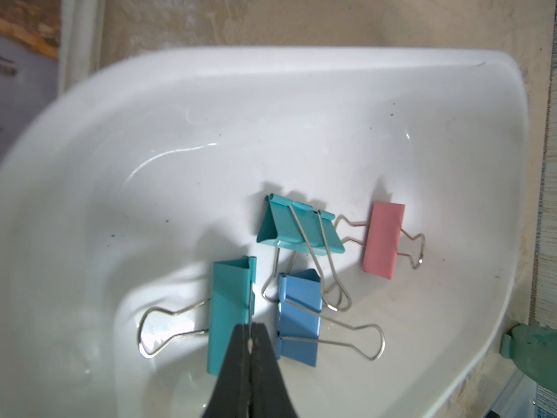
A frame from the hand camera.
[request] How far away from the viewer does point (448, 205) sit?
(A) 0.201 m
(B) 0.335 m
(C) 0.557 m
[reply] (A) 0.201 m
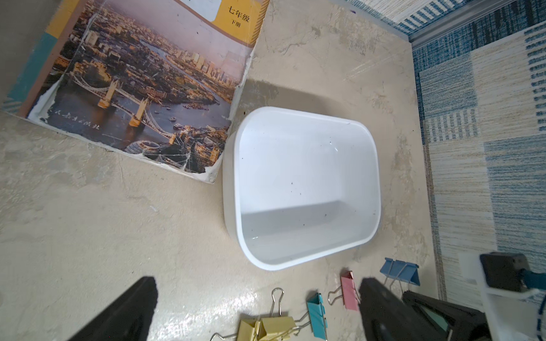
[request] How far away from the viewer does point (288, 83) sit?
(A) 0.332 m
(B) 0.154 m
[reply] (A) 0.332 m
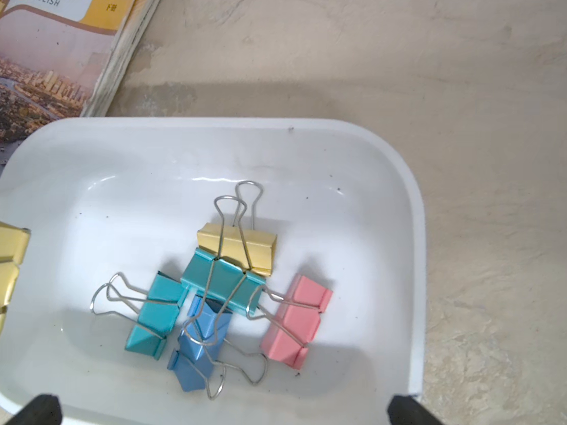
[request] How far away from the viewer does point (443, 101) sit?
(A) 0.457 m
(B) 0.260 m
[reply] (B) 0.260 m
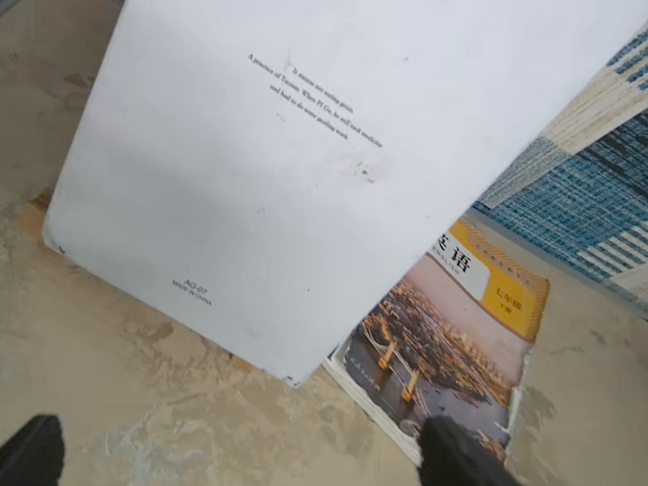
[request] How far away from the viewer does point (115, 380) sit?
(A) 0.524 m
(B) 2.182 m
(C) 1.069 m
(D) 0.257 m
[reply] (D) 0.257 m
